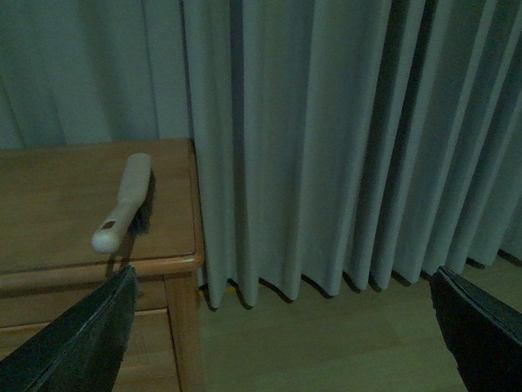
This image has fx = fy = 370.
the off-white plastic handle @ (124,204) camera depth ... 43.4 cm
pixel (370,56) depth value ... 77.5 cm
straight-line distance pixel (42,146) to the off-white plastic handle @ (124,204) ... 48.1 cm
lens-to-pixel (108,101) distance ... 76.8 cm
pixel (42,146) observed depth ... 77.9 cm
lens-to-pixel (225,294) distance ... 114.6 cm
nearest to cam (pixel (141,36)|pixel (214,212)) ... Pixel (141,36)
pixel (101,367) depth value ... 8.1 cm
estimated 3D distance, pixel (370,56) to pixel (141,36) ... 47.5 cm
